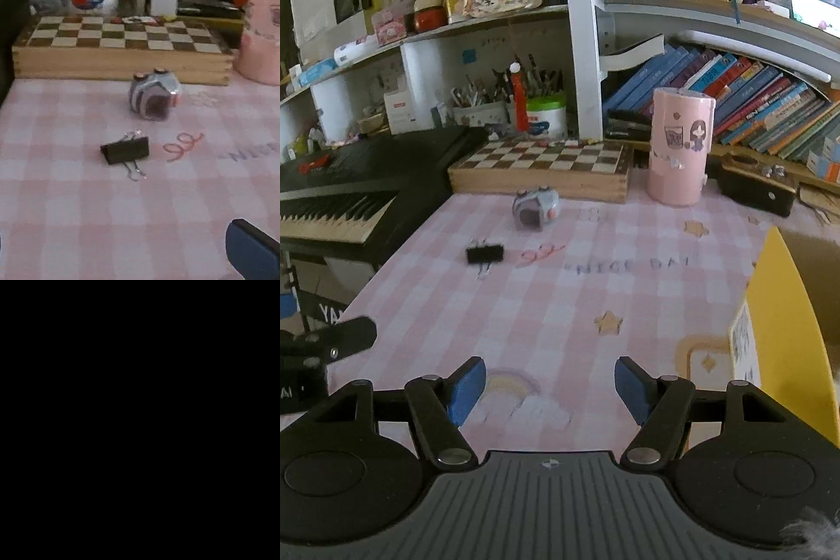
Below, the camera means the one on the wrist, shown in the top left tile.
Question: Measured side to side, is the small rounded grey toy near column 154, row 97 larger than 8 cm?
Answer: No

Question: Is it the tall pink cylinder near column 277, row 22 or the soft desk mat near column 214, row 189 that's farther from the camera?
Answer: tall pink cylinder

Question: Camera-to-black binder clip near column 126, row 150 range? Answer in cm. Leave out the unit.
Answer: 34.8

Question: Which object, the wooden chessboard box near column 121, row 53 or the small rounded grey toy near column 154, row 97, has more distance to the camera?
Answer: wooden chessboard box

